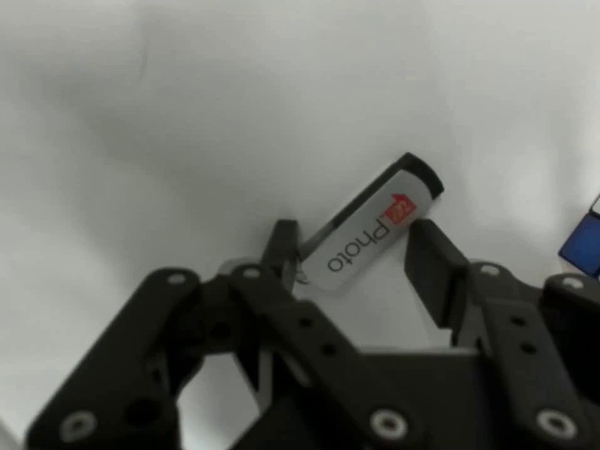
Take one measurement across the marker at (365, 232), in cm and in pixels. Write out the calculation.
Real size ≈ 2.2 cm
Edge pixels: (343, 207), (383, 252)
Apparent size = √((383 - 343)² + (252 - 207)²) = 60 px
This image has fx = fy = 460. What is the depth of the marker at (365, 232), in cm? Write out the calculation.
Distance from the camera = focal length · real size / apparent size = 460 · 2.2 / 60 = 16.9 cm
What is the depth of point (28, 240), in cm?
16.2
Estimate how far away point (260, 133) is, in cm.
15.6
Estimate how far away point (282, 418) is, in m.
0.079
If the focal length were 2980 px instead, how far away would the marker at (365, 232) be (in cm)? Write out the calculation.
Distance from the camera = focal length · real size / apparent size = 2980 · 2.2 / 60 = 109.3 cm
